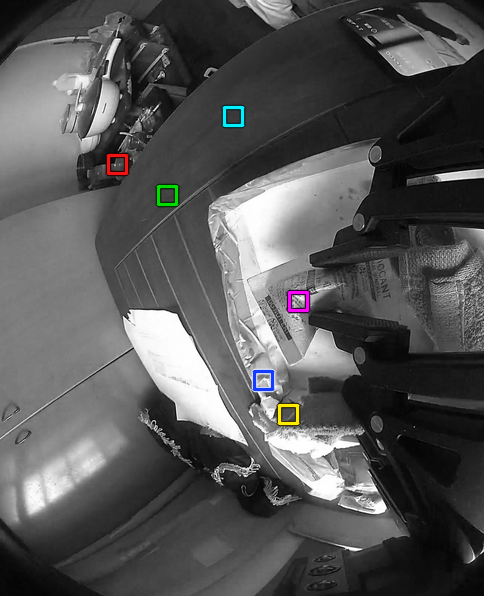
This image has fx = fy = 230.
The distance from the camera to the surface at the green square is 23.3 cm.
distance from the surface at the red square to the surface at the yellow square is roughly 96.4 cm
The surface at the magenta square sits 11.7 cm from the camera.
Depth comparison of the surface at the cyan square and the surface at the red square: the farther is the surface at the red square.
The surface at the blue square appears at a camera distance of 18.1 cm.
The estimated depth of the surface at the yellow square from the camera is 17.9 cm.
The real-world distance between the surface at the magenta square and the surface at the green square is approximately 20.5 cm.
